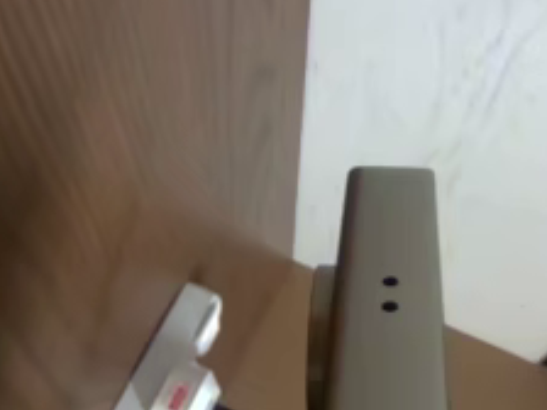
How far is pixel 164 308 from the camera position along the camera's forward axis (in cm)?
60.4

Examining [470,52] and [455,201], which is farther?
[455,201]

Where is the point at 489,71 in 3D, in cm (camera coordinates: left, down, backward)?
(-16.2, -10.0, -58.0)

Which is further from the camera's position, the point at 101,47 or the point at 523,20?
the point at 523,20

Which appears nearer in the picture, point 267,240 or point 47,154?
point 47,154

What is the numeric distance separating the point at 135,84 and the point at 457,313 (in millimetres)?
708

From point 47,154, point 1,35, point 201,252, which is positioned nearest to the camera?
point 1,35

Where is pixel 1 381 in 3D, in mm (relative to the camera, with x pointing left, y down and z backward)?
(127, 84, -393)

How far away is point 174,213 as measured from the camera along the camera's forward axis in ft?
1.751

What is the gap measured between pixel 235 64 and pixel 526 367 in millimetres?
683

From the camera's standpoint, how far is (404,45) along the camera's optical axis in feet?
1.967

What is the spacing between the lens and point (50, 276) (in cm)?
39.1

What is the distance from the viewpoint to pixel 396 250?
10.4cm

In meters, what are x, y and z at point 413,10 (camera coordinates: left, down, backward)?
(-0.101, -0.139, -0.564)

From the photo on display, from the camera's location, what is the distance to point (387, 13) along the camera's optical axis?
1.902 ft

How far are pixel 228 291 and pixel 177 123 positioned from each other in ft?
1.189

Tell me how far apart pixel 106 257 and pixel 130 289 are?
0.068 m

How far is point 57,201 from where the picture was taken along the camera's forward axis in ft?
1.199

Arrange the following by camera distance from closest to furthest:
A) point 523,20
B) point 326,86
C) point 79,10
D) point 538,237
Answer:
point 79,10 < point 523,20 < point 326,86 < point 538,237

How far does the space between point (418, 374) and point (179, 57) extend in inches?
13.99

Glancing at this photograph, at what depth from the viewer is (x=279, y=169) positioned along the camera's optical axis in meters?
0.772

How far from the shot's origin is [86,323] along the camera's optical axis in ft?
1.526

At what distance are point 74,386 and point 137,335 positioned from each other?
87 millimetres
